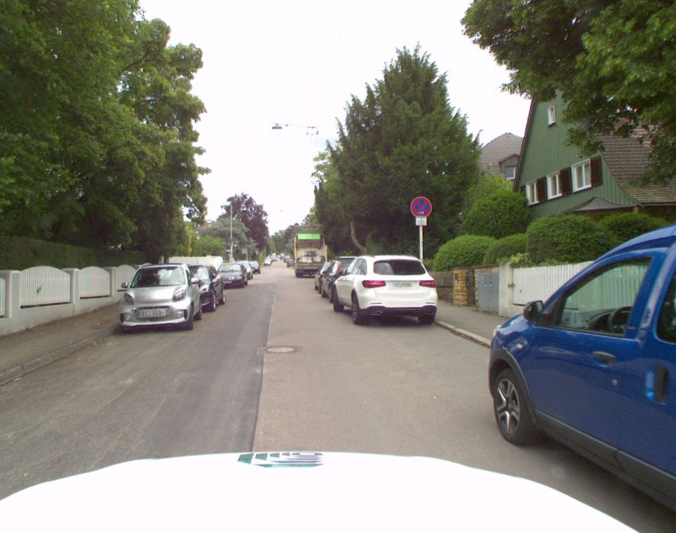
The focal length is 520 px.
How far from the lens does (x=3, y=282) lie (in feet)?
33.7

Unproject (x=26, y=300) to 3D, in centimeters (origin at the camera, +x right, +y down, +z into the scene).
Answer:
(-726, 78, 1127)

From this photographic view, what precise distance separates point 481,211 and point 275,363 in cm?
1798

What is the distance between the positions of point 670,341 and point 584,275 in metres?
1.02

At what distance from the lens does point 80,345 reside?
9483 mm

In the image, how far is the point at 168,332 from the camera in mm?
11365

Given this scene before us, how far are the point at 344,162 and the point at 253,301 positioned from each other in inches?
420

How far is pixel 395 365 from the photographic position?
764 centimetres

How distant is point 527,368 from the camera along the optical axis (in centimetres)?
424

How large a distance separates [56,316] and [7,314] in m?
2.37

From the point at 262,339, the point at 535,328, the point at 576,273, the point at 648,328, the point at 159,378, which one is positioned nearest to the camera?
the point at 648,328

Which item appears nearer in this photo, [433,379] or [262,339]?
[433,379]

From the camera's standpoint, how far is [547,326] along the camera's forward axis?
4074 millimetres

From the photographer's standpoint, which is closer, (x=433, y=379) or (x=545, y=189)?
(x=433, y=379)

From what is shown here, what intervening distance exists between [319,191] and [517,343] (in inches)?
1590

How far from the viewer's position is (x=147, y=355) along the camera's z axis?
839 centimetres

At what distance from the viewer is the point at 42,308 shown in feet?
38.8

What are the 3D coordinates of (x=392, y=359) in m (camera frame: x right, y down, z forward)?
(0.76, 1.37, 8.00)

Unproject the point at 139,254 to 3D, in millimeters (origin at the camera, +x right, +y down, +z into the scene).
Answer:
(-8936, -543, 22320)

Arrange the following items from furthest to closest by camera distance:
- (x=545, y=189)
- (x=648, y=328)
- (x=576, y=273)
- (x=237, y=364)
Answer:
1. (x=545, y=189)
2. (x=237, y=364)
3. (x=576, y=273)
4. (x=648, y=328)

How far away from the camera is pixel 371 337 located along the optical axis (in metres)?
10.3

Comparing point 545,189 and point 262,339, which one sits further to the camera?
point 545,189

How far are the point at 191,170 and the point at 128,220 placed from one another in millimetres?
3193
